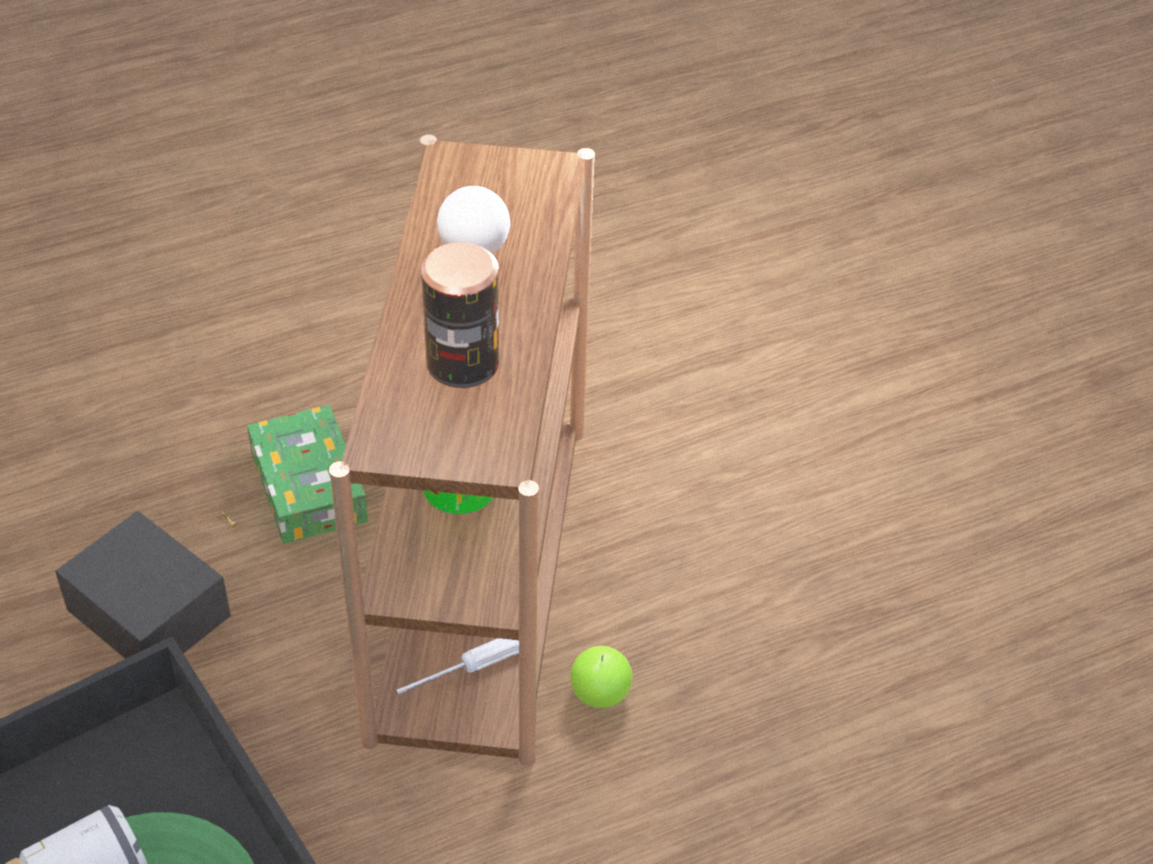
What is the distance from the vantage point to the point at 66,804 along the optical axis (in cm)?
178.6

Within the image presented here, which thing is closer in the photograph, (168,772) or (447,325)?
(447,325)

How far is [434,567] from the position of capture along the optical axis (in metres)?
1.723

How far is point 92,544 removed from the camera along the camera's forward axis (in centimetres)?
192.4

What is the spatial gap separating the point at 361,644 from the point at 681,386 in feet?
2.143

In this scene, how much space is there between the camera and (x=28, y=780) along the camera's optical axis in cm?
180.3

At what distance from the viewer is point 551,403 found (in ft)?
6.150

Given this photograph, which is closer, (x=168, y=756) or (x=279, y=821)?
(x=279, y=821)

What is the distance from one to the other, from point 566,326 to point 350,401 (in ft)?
1.158

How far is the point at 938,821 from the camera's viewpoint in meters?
1.798

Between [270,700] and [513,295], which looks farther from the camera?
[270,700]

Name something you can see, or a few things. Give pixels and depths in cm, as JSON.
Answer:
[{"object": "ball", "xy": [474, 219], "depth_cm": 166.9}, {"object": "screwdriver", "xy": [475, 660], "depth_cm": 187.4}]

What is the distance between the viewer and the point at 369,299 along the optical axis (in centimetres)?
229.9

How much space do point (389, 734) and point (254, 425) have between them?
1.447ft

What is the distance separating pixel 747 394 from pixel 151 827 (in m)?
0.884

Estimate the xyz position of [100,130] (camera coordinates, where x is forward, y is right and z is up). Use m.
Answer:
(2.522, -0.671, 0.426)

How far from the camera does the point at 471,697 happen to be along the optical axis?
1866 millimetres

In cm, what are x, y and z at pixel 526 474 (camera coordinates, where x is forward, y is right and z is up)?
(153.5, -4.3, -3.7)
